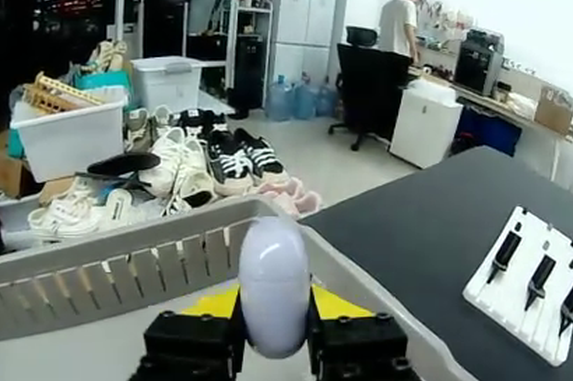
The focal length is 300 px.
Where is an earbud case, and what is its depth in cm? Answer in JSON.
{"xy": [274, 284], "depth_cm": 9.4}
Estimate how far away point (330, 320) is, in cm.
8.5
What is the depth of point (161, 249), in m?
0.206
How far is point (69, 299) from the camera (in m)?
0.169
